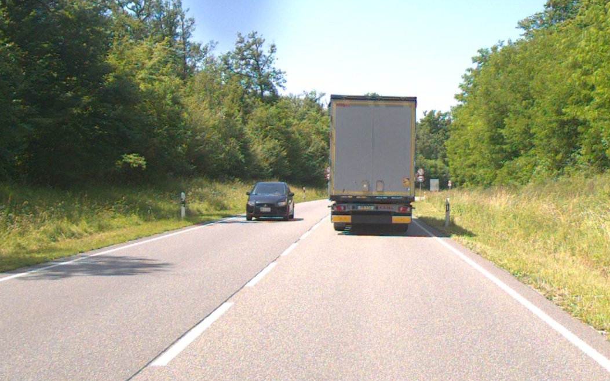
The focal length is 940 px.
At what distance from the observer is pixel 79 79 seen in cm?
4052

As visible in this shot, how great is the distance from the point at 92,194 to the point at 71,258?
76.3 ft

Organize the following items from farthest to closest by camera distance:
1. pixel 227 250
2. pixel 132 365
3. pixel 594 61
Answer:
1. pixel 594 61
2. pixel 227 250
3. pixel 132 365

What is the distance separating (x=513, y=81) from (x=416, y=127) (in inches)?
1185

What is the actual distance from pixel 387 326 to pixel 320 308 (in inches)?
63.6

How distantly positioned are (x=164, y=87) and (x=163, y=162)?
4.16 metres

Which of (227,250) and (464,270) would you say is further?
(227,250)

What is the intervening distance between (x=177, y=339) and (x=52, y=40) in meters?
34.2

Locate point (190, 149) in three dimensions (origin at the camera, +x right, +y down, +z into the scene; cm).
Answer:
(-781, -272, 6518)

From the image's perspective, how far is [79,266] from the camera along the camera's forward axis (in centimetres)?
1727

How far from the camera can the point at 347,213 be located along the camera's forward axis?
27468 mm

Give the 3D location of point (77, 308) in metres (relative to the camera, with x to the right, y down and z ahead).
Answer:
(-2.71, 1.35, 11.58)

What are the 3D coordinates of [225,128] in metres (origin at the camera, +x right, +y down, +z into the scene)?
(-6.51, -4.89, 77.89)

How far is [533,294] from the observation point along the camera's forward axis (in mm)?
12836

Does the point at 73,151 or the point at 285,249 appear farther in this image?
the point at 73,151

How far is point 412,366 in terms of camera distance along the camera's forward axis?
7.80 m

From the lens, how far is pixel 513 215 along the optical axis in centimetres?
2916

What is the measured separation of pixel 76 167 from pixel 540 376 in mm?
36525

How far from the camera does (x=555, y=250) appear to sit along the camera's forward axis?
68.6ft

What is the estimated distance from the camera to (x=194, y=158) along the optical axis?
215 feet

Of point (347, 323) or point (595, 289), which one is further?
point (595, 289)

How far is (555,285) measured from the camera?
1394cm

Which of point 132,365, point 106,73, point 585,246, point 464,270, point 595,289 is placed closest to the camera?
point 132,365
